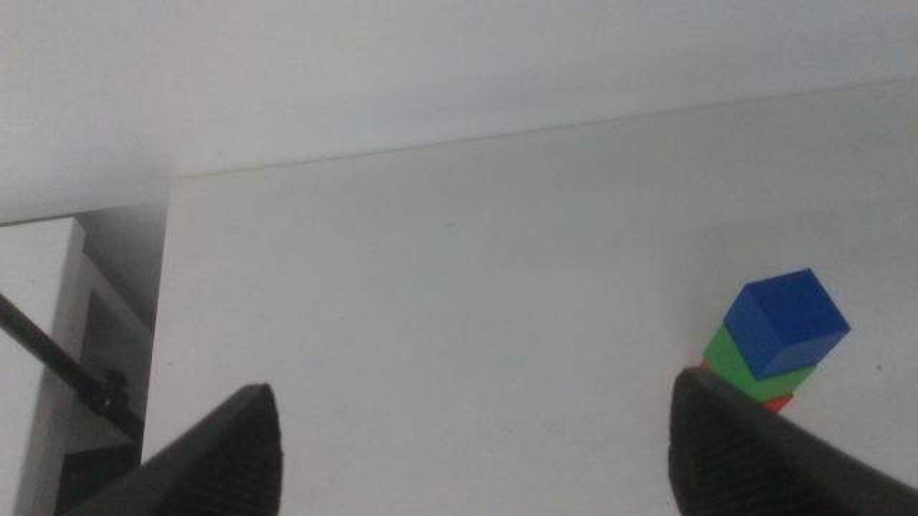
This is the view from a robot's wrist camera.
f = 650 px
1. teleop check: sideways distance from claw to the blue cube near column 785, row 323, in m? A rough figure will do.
Right: 0.21 m.
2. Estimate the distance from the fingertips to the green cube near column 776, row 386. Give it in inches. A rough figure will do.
17 in.
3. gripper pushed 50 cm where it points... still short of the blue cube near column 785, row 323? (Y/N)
N.
